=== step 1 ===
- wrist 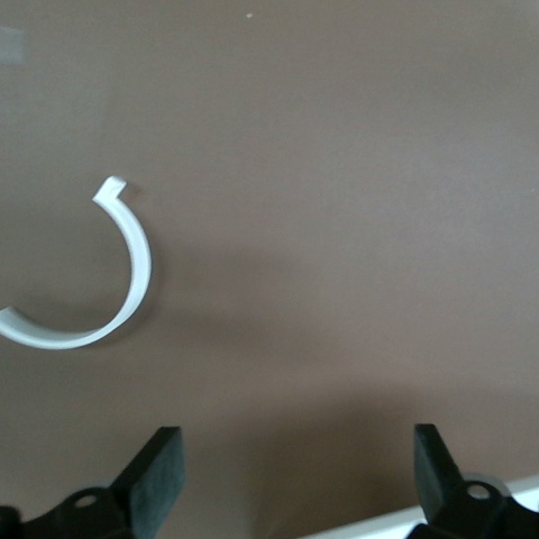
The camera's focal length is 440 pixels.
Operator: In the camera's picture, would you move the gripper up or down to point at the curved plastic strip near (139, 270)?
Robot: Up, toward the curved plastic strip near (139, 270).
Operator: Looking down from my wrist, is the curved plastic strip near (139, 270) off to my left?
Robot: Yes
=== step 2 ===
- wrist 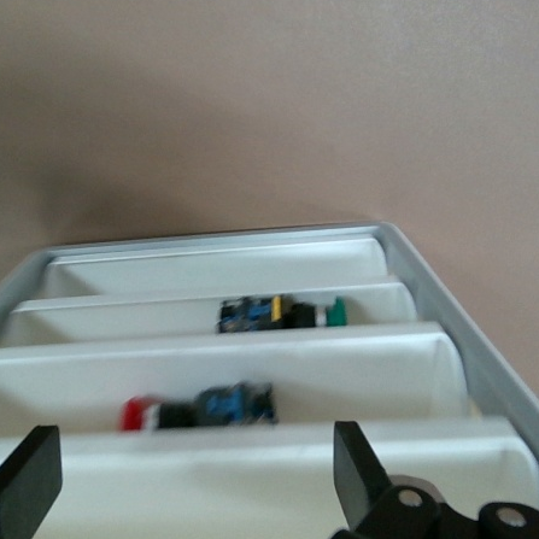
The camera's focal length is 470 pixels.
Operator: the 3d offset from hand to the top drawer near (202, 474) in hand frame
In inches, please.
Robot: I'd say 0.0 inches right, 0.7 inches down and 0.2 inches forward.
